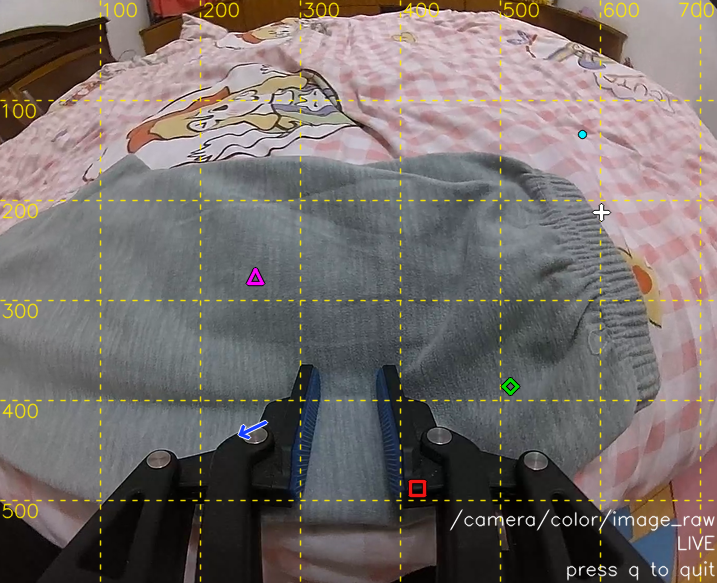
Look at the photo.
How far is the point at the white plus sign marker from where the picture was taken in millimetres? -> 143 millimetres.
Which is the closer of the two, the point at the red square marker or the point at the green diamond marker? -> The point at the red square marker.
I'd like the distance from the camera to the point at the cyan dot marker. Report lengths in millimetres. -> 232 millimetres.
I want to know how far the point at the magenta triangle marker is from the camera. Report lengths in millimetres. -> 120 millimetres.
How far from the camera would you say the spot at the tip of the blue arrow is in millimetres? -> 78 millimetres.
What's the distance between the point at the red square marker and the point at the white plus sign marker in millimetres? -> 176 millimetres.
